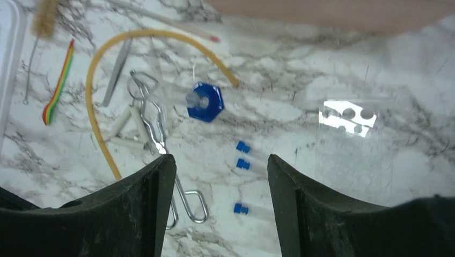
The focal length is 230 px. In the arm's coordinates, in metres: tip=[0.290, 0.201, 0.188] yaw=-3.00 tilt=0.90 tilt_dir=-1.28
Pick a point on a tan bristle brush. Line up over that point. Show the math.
Tan bristle brush: pixel (44, 17)
Where the gripper would land: (247, 145)
Offset right in the picture ≈ -0.310 m
Offset up in the picture ≈ 0.197 m
Picture right, in the arm's axes = (cos(yaw), sin(yaw)) = (cos(-3.00), sin(-3.00)) = (-0.990, -0.141)
Picture up, in the arm's axes = (-sin(yaw), cos(yaw)) = (0.141, -0.990)
Move = offset right × picture right + offset up × picture up = -0.310 × (-0.990, -0.141) + 0.197 × (0.141, -0.990) = (0.335, -0.151) m
Target = tip + move = (0.290, 0.201) + (0.335, -0.151) = (0.625, 0.050) m
Distance to move = √(0.335² + (-0.151)²) = 0.367 m
Lined up before the move (within 0.02 m)? 0.367 ≥ 0.02, so no
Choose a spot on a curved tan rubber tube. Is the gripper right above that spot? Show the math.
Curved tan rubber tube: pixel (144, 32)
Where the gripper would land: (247, 145)
Offset right in the picture ≈ -0.148 m
Offset up in the picture ≈ 0.164 m
Picture right, in the arm's axes = (cos(yaw), sin(yaw)) = (cos(-3.00), sin(-3.00)) = (-0.990, -0.141)
Picture up, in the arm's axes = (-sin(yaw), cos(yaw)) = (0.141, -0.990)
Move = offset right × picture right + offset up × picture up = -0.148 × (-0.990, -0.141) + 0.164 × (0.141, -0.990) = (0.170, -0.141) m
Target = tip + move = (0.290, 0.201) + (0.170, -0.141) = (0.460, 0.060) m
Distance to move = √(0.170² + (-0.141)²) = 0.221 m
Lined up (within 0.02 m)? 0.221 ≥ 0.02, so no
